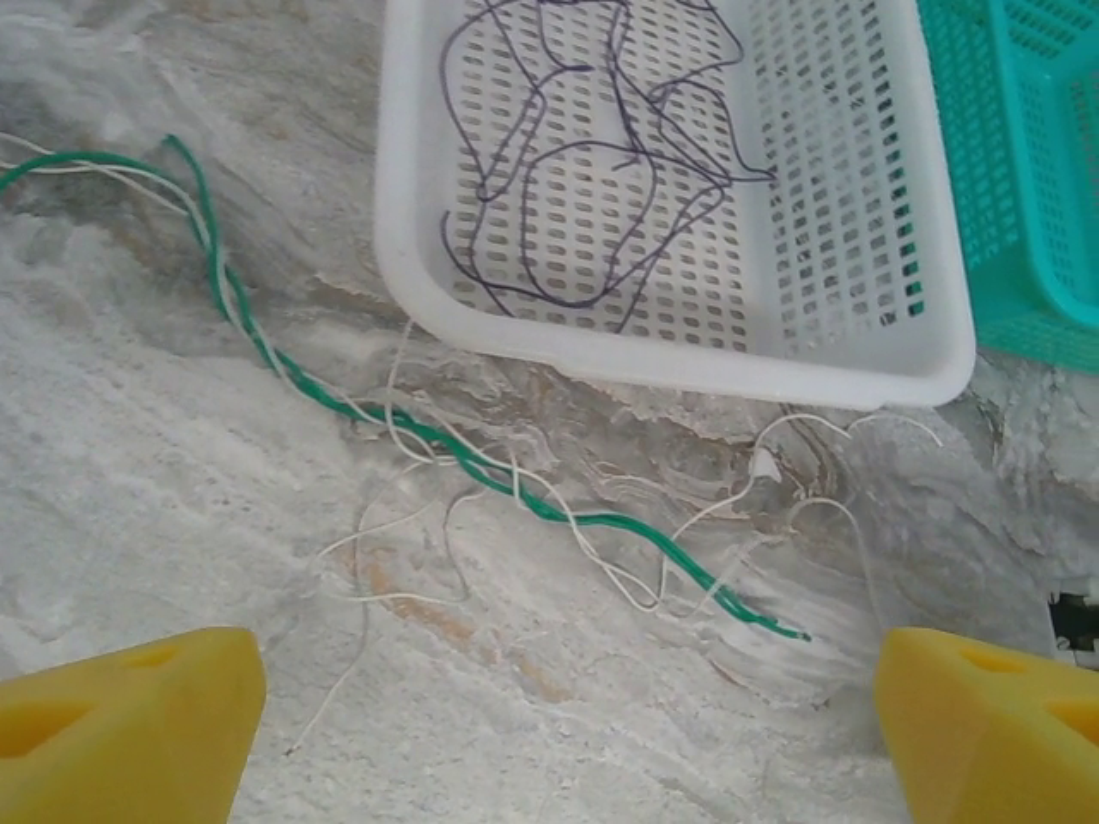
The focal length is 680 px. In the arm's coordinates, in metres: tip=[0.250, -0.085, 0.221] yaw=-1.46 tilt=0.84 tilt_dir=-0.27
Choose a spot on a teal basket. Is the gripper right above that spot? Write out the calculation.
Teal basket: pixel (1008, 127)
Going straight down, the gripper lands at: (377, 642)
Gap right in the image: about 0.297 m
Gap up in the image: about 0.265 m
Image right, in the arm's axes = (cos(yaw), sin(yaw)) = (cos(-1.46), sin(-1.46)) = (0.111, -0.994)
Image up, in the arm's axes = (-sin(yaw), cos(yaw)) = (0.994, 0.111)
Move = gap right * image right + gap up * image up = 0.297 * (0.111, -0.994) + 0.265 * (0.994, 0.111) = (0.296, -0.266) m
Target = tip + move = (0.250, -0.085) + (0.296, -0.266) = (0.546, -0.351) m
Distance to move = sqrt(0.296^2 + (-0.266)^2) = 0.398 m
Lined up (within 0.02 m)? 0.398 >= 0.02, so no
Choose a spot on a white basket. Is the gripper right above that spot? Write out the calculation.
White basket: pixel (818, 290)
Going straight down, the gripper lands at: (377, 642)
Gap right in the image: about 0.210 m
Gap up in the image: about 0.179 m
Image right, in the arm's axes = (cos(yaw), sin(yaw)) = (cos(-1.46), sin(-1.46)) = (0.111, -0.994)
Image up, in the arm's axes = (-sin(yaw), cos(yaw)) = (0.994, 0.111)
Move = gap right * image right + gap up * image up = 0.210 * (0.111, -0.994) + 0.179 * (0.994, 0.111) = (0.201, -0.189) m
Target = tip + move = (0.250, -0.085) + (0.201, -0.189) = (0.451, -0.274) m
Distance to move = sqrt(0.201^2 + (-0.189)^2) = 0.276 m
Lined up (within 0.02 m)? 0.276 >= 0.02, so no
